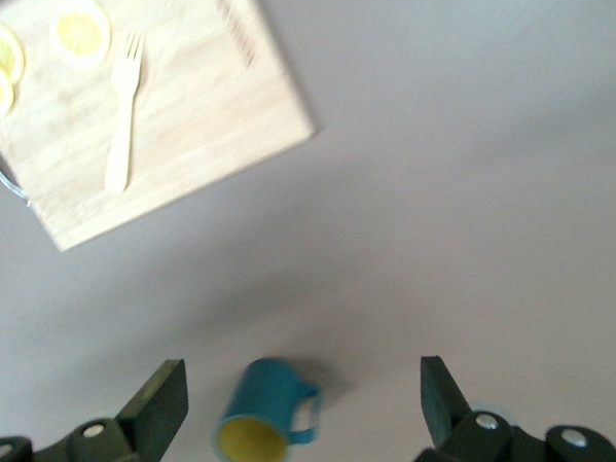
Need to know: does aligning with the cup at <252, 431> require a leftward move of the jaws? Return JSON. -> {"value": true}
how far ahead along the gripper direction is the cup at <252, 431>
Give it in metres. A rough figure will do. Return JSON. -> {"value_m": 0.24}
